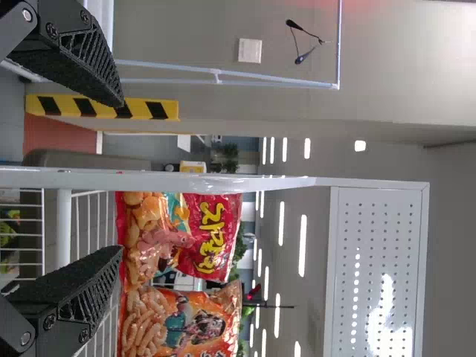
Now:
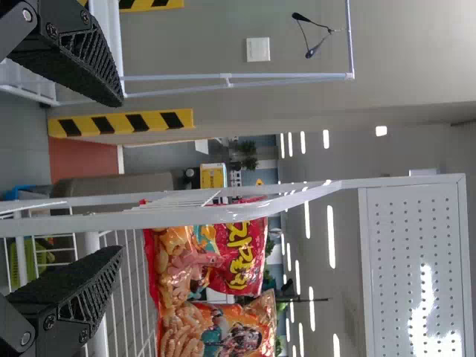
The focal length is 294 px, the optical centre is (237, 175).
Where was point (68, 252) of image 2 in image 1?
[36, 223]
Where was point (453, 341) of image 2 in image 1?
[403, 339]
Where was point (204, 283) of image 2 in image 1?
[172, 263]
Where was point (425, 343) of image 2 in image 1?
[378, 340]
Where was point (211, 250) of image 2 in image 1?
[183, 229]
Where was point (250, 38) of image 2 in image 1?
[243, 38]
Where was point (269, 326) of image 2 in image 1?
[233, 315]
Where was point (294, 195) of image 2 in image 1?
[272, 179]
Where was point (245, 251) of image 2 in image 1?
[217, 235]
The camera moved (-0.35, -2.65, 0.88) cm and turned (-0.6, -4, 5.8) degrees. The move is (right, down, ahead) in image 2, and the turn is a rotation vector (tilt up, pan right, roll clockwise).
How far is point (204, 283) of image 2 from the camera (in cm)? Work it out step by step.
Match in image 1: (172, 263)
Lens distortion: small
Corrected for the turn = (172, 263) rotated by (0.6, 4, -5.8) degrees = (202, 264)
Shift in y = 264 − 283 = -19 px
Pixels from centre = 264 − 175 = 89 px
Depth = (focal length × move down − pixels from centre × move ahead) / shift = (294 × (-2.65) − 89 × 0.88) / (-19) = (-779.1 − 78.32) / (-19) = -857.42 / (-19) = 45.1 cm
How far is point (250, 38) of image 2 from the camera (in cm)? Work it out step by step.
Match in image 1: (243, 38)
Lens distortion: small
Corrected for the turn = (243, 38) rotated by (0.6, 4, -5.8) degrees = (249, 33)
Shift in y = 33 − 38 = -5 px, too small to triangulate
Depth by eye ≈ 153.6 cm
